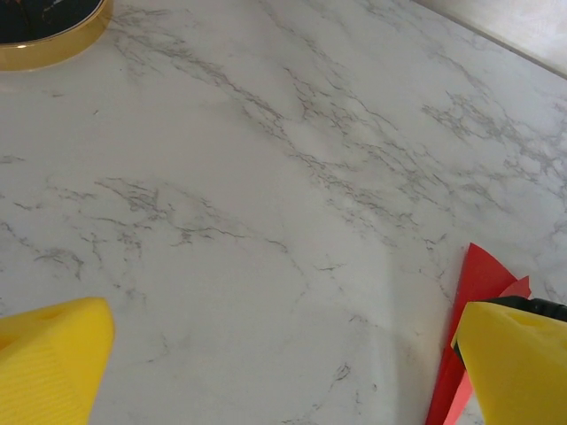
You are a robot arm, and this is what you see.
Is point (472,212) less than 20 centimeters from the camera?
Options: Yes | No
No
Depth estimate for point (23,376), please.
Options: 6.4 centimeters | 11.8 centimeters | 3.5 centimeters | 1.9 centimeters
6.4 centimeters
How far is point (23,376) located from point (218,330)?
Options: 8.2 centimeters | 15.6 centimeters | 4.3 centimeters | 29.7 centimeters
15.6 centimeters
So how far away from us is point (57,19) in this picture?
Options: 10.1 centimeters | 22.1 centimeters | 48.4 centimeters
22.1 centimeters
